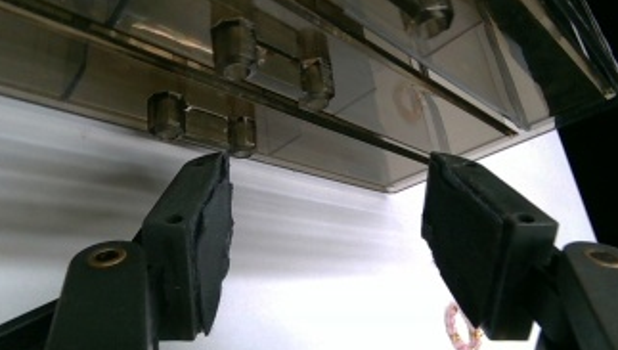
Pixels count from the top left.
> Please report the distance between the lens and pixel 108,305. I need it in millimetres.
59 millimetres.
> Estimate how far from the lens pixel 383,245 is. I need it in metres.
0.193 metres.
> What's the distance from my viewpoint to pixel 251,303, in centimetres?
13.3 centimetres.
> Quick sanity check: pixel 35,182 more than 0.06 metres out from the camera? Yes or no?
Yes.
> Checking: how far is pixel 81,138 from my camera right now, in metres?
0.114 metres.
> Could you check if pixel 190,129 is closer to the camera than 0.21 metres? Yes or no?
Yes.
